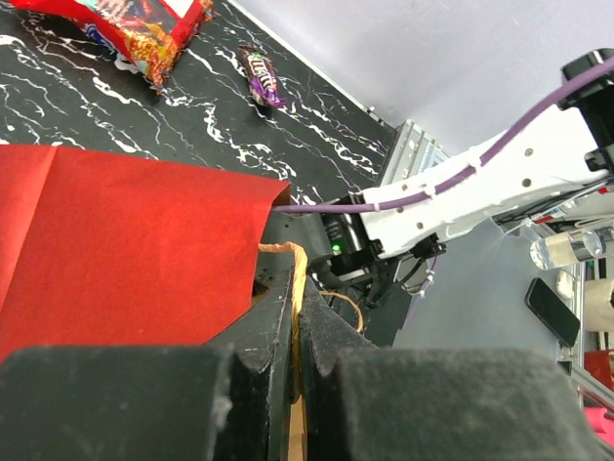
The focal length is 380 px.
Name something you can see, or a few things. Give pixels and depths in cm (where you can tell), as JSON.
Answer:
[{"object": "small dark bar", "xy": [261, 76], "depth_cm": 59.9}, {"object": "cord handle", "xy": [299, 265]}]

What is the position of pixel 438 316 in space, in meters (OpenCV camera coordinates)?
(0.223, 0.146, 0.650)

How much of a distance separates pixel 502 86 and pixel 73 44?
65.7 cm

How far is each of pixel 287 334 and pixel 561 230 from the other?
97.9 cm

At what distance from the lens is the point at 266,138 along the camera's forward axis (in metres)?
0.60

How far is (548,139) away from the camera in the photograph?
26.6cm

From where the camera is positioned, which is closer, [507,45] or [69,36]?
[69,36]

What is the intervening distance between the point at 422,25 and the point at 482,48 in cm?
10.2

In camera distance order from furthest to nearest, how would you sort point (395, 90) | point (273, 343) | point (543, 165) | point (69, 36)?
point (395, 90)
point (69, 36)
point (543, 165)
point (273, 343)

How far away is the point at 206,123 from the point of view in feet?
1.82

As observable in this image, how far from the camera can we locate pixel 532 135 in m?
0.27

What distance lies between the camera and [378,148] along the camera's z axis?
28.18 inches

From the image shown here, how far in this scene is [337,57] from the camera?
2.323 feet

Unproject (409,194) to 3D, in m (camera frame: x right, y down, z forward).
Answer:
(0.085, -0.030, 0.320)

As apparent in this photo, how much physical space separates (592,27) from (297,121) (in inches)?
17.27

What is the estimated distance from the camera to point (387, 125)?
76.8cm

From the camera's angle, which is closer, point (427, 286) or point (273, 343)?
point (273, 343)

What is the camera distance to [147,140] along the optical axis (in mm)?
503
